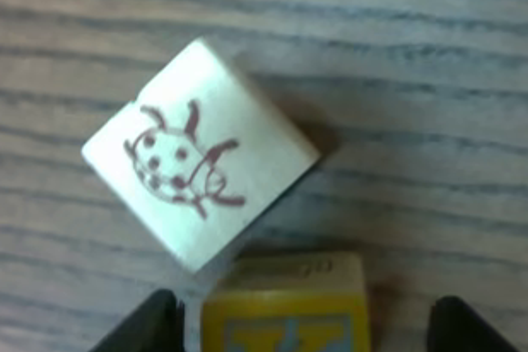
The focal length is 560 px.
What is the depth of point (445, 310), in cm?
8.7
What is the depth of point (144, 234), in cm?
12.7
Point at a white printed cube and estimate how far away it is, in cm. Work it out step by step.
Pixel: (199, 154)
Edge pixels: (135, 215), (261, 94)
Apparent size = sqrt((261 - 135)**2 + (215 - 94)**2) = 175 px
True size ~ 3.1 cm
Depth = focal length * true size / apparent size = 560 * 3.1 / 175 = 9.9 cm
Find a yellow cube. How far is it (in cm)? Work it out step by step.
Pixel: (286, 340)
Edge pixels: (202, 340), (369, 340)
Apparent size = 369 - 202 = 167 px
True size ~ 2.8 cm
Depth = focal length * true size / apparent size = 560 * 2.8 / 167 = 9.4 cm
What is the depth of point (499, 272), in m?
0.124
